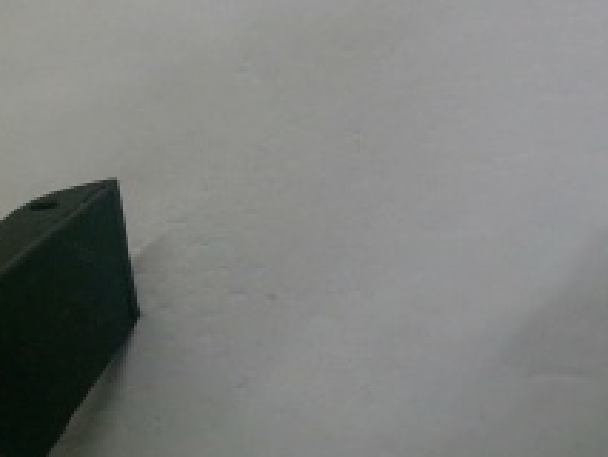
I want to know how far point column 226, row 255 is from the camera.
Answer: 10 cm
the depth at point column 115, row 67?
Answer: 12 cm
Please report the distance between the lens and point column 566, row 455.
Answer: 9 cm
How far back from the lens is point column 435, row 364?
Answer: 9 cm
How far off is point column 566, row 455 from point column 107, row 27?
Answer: 11 cm
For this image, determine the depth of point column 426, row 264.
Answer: 10 cm
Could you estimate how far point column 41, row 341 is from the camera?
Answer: 7 cm
